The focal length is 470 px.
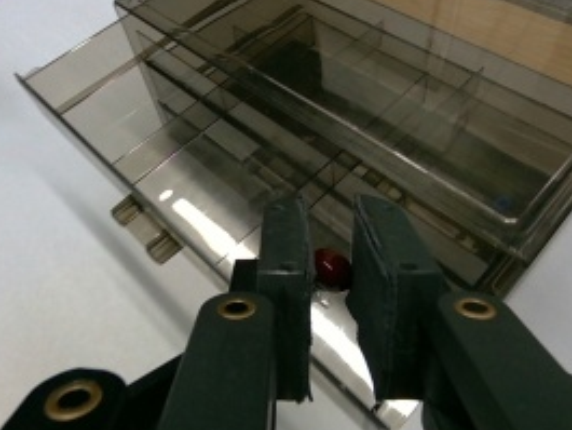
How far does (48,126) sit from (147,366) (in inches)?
8.42

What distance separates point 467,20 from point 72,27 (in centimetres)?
35.9

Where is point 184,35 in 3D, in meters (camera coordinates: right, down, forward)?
(-0.048, -0.085, 0.221)

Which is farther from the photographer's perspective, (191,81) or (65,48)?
(65,48)

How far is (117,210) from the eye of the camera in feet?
0.615

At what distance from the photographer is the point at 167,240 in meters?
0.176

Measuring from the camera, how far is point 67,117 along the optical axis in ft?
0.818

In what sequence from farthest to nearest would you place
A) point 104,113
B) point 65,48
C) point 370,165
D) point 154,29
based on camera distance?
point 65,48 > point 104,113 > point 154,29 > point 370,165

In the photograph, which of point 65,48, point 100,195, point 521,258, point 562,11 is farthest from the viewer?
point 65,48

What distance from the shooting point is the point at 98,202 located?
1.003 ft

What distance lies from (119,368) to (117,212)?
0.097 metres

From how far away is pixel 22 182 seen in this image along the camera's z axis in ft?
1.058

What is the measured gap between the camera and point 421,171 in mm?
159

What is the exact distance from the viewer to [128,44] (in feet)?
0.858

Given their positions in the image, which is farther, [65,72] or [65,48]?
[65,48]

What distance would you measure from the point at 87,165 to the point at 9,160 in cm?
6.1

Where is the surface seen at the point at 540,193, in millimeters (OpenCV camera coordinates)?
(83, -7, 152)

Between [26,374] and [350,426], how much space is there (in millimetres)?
166

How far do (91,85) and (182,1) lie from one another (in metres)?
0.068

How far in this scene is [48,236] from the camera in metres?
0.293

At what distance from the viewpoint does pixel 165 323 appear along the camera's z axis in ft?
0.829

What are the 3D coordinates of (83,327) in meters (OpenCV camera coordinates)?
(-0.110, 0.061, 0.255)
